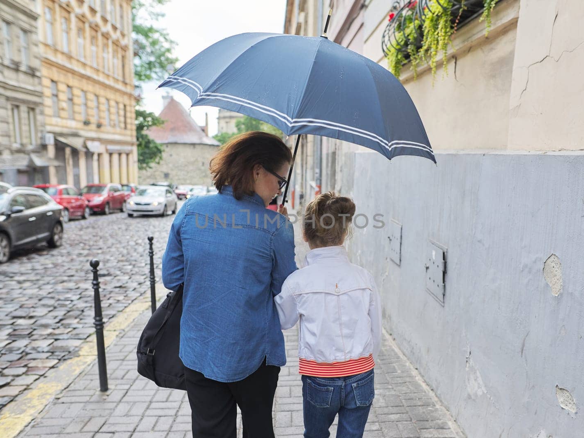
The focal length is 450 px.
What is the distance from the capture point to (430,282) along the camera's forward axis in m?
3.94

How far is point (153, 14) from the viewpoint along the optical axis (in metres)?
38.3

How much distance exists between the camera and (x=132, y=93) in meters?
38.6

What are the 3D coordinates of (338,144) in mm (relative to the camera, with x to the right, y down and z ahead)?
(958, -1536, 9156)

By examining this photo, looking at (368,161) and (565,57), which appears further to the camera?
(368,161)

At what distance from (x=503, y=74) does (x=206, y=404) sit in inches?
110

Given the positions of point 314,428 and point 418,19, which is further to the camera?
point 418,19

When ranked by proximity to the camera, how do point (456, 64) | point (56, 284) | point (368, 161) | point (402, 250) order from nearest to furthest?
1. point (456, 64)
2. point (402, 250)
3. point (368, 161)
4. point (56, 284)

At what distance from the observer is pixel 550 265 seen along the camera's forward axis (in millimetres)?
2298

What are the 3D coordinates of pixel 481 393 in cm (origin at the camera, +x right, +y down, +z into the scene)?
(128, 118, 303)

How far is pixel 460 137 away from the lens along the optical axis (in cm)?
375

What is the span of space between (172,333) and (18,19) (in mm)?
26863

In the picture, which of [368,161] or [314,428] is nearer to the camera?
[314,428]

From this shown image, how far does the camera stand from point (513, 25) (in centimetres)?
294

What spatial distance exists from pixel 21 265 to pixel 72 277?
1.86 meters

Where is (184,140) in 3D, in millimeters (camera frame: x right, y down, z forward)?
(-15740, -11496, 65127)

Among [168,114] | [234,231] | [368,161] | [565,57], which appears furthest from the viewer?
[168,114]

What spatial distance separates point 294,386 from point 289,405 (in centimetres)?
34

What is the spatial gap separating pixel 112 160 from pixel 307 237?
36168 mm

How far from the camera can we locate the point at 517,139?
273 centimetres

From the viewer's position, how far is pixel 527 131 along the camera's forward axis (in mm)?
2626

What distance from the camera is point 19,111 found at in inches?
909

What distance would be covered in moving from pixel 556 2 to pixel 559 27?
137 mm
